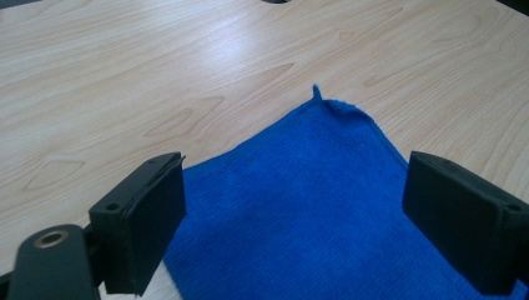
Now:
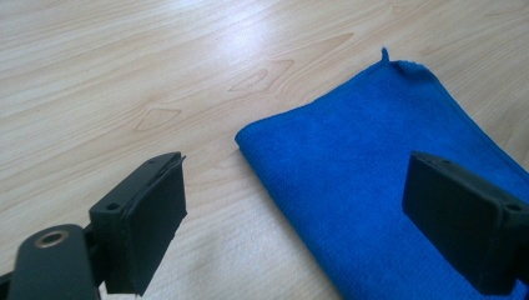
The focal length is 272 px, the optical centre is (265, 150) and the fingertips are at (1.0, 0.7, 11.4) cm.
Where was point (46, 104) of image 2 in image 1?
out of view
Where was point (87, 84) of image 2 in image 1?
out of view
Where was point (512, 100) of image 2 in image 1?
[456, 135]
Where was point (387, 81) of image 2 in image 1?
[319, 122]
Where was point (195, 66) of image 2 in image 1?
[110, 107]
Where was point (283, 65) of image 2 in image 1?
[212, 103]
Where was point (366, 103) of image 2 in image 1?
[295, 146]
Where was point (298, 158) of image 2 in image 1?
[203, 222]
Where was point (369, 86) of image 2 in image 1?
[300, 128]
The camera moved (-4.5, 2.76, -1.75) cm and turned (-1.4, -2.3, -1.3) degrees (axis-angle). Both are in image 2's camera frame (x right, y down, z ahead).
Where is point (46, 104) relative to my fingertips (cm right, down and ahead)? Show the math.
Match in image 1: out of view, so can't triangulate
Estimated depth ≈ 17.7 cm
Right of the camera = (x − centre x) × depth ÷ focal length = (46 − 265) × 17.7 ÷ 272 = -14.3 cm
Down from the camera = (y − centre y) × depth ÷ focal length = (104 − 150) × 17.7 ÷ 272 = -3.0 cm
Offset = (right, down, depth) − fingertips = (-14.3, -3.0, 17.7) − (1.0, 0.7, 11.4) = (-15.3, -3.7, 6.3) cm
Between the fingers? no
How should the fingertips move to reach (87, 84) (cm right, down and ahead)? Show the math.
Match in image 1: out of view, so can't triangulate
Estimated depth ≈ 18.9 cm
Right of the camera = (x − centre x) × depth ÷ focal length = (87 − 265) × 18.9 ÷ 272 = -12.4 cm
Down from the camera = (y − centre y) × depth ÷ focal length = (84 − 150) × 18.9 ÷ 272 = -4.6 cm
Offset = (right, down, depth) − fingertips = (-12.4, -4.6, 18.9) − (1.0, 0.7, 11.4) = (-13.4, -5.3, 7.5) cm
Between the fingers? no
